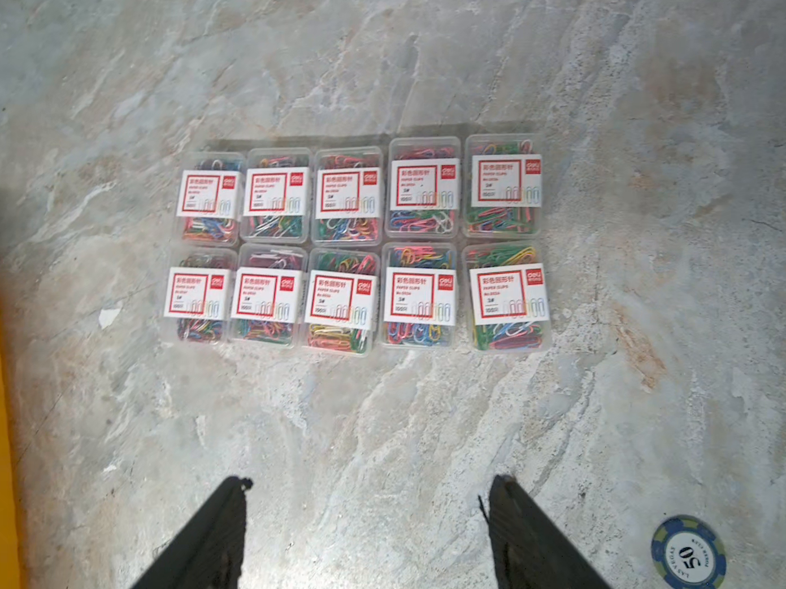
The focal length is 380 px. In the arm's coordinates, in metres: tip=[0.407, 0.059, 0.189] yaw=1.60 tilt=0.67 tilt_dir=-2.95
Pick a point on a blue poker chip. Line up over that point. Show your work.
Blue poker chip: at (688, 549)
Spot straight below the gripper: (395, 413)
Offset right in the picture: about 0.181 m
Offset up in the picture: about -0.072 m
Picture right, in the arm's axes = (cos(yaw), sin(yaw)) = (cos(1.60), sin(1.60)) = (-0.029, 1.000)
Picture up, in the arm's axes = (-sin(yaw), cos(yaw)) = (-1.000, -0.029)
Move = offset right * picture right + offset up * picture up = 0.181 * (-0.029, 1.000) + (-0.072) * (-1.000, -0.029) = (0.067, 0.183) m
Goal = tip + move = (0.407, 0.059) + (0.067, 0.183) = (0.474, 0.242) m
Distance to move = sqrt(0.067^2 + 0.183^2) = 0.195 m
Lined up before the move (within 0.02 m)? 0.195 >= 0.02, so no
